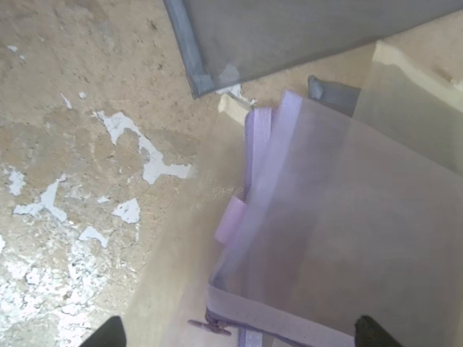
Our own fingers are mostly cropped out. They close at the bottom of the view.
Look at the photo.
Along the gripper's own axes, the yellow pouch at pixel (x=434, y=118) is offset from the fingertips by twelve centimetres to the right, five centimetres up and ten centimetres forward.
